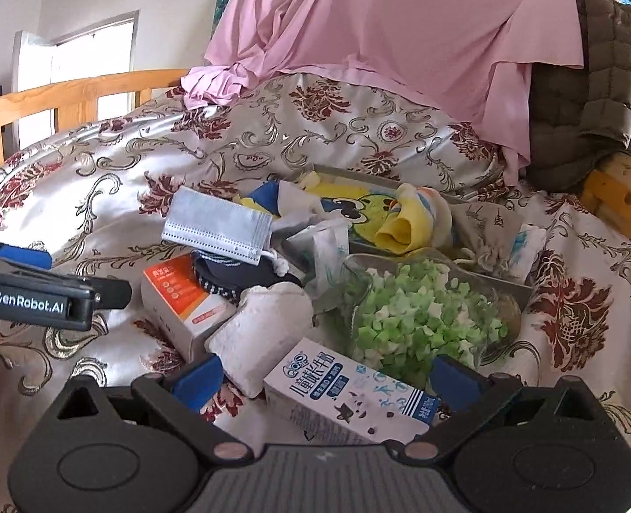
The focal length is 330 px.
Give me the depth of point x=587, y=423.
It's about 1.9 inches away.

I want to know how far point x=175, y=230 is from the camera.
Its depth is about 9.9 inches.

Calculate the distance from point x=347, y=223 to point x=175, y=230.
Around 6.4 inches, point to point.

